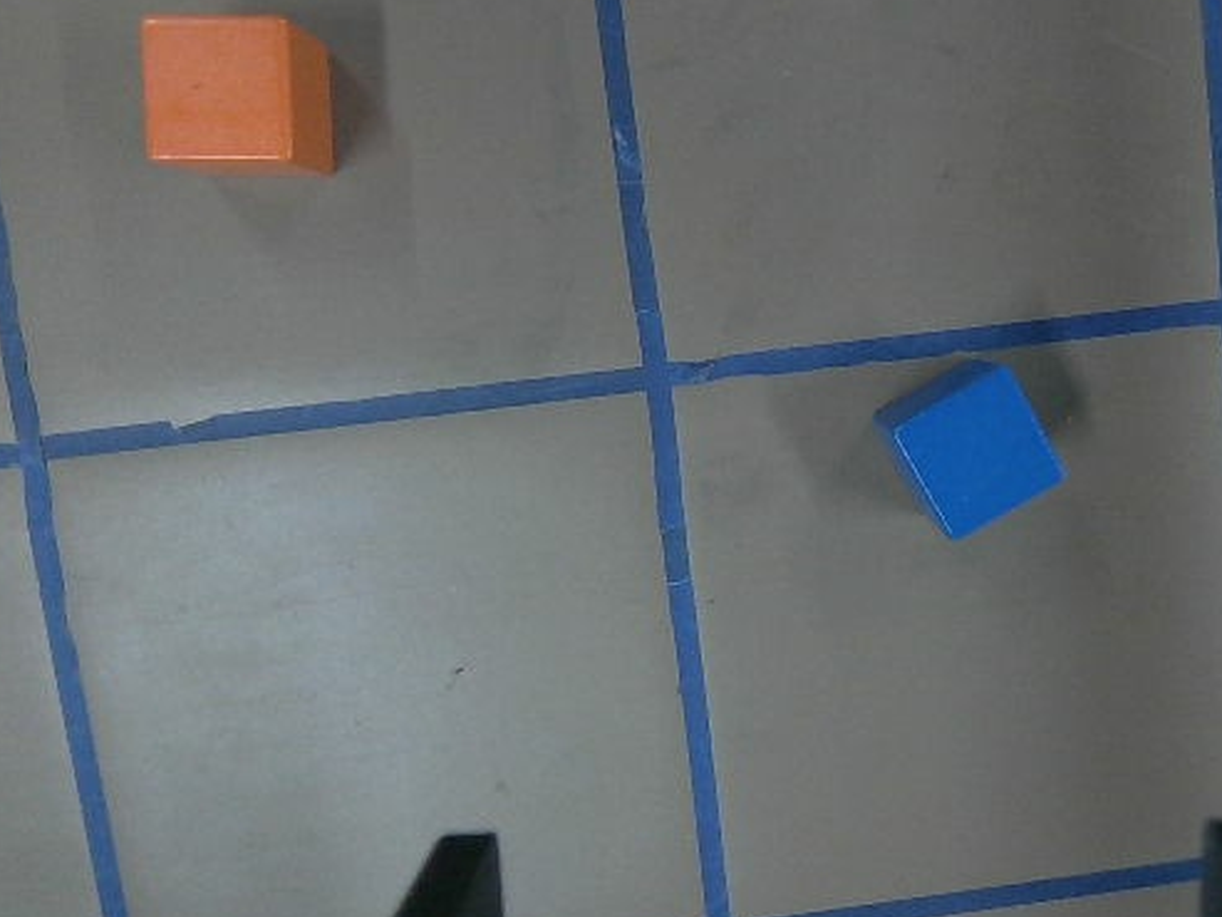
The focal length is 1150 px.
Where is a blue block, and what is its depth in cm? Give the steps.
Location: (970, 447)
Endpoints: (935, 382), (1007, 512)
Size in pixels = sqrt((1007 - 935)**2 + (512 - 382)**2) = 149 px
Physical size ~ 5.6 cm
Depth = focal length * physical size / size in pixels = 1150 * 5.6 / 149 = 43.2 cm
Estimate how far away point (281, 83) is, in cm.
39.1
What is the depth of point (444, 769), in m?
0.47
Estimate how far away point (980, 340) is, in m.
0.47
